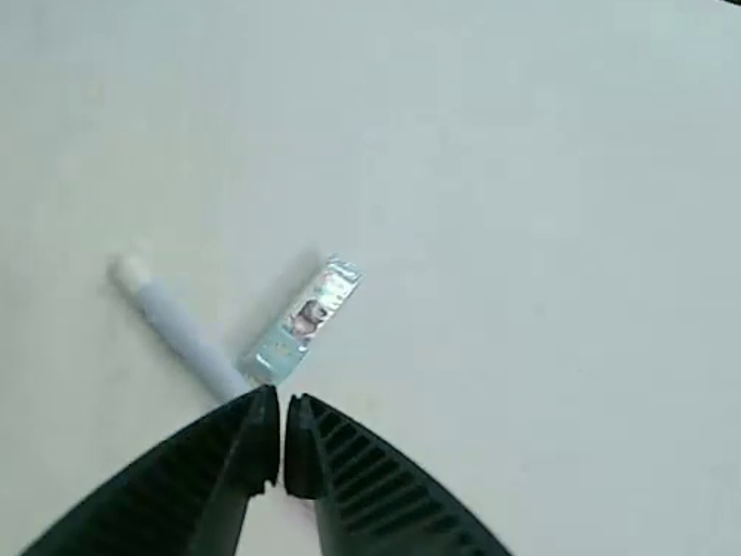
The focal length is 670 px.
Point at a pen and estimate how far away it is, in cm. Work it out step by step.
Location: (175, 332)
Endpoints: (162, 341), (190, 315)
Span in pixels = √((190 − 162)² + (341 − 315)²) = 38 px
Real span ≈ 1.5 cm
Depth = focal length × real span / span in pixels = 670 × 1.5 / 38 = 26.4 cm
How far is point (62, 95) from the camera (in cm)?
27.5
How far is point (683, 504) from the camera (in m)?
0.327
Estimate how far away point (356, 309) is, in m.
0.293
